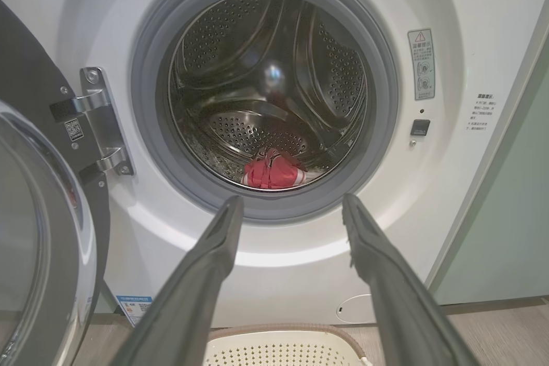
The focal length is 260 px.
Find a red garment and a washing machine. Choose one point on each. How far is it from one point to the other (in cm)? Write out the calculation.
Red garment: at (272, 173), depth ~ 50.3 cm
Washing machine: at (366, 82), depth ~ 32.6 cm
Gap across the image ~ 18.2 cm
Depth gap = 50.3 - 32.6 = 17.7 cm
Distance = sqrt(gap across the image**2 + depth gap**2) = sqrt(18.2**2 + 17.7**2) = 25.4 cm
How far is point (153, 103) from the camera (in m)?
0.304
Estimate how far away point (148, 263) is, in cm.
42.9
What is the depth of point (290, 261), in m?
0.448
